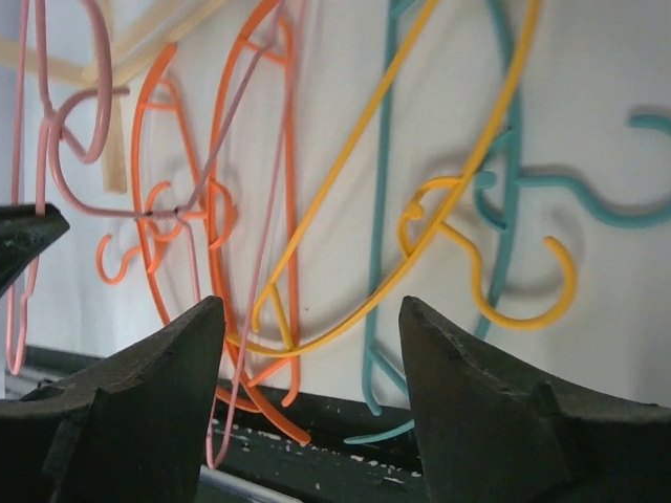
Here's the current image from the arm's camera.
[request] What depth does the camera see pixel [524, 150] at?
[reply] Close to 273 mm.
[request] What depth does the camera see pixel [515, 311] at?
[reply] Close to 276 mm.
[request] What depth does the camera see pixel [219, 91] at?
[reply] Close to 425 mm.
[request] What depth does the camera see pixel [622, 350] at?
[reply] Close to 245 mm.
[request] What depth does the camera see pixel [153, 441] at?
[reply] Close to 81 mm.
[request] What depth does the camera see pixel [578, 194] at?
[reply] Close to 254 mm.
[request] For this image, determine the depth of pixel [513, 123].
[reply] That's 274 mm.
